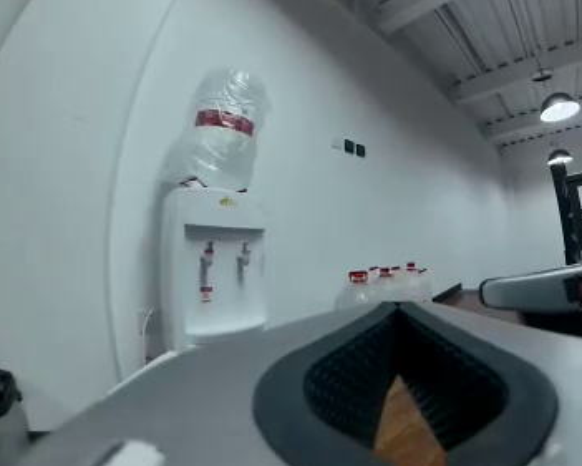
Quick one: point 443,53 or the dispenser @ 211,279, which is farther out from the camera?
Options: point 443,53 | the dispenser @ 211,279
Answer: point 443,53
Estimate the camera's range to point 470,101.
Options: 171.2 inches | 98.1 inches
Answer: 98.1 inches
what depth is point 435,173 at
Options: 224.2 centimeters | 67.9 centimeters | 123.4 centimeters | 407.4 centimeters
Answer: 224.2 centimeters
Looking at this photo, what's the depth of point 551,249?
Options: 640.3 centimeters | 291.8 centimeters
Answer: 291.8 centimeters
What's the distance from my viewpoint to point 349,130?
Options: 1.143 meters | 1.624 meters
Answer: 1.624 meters
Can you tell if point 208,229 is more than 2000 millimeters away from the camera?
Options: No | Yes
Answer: No
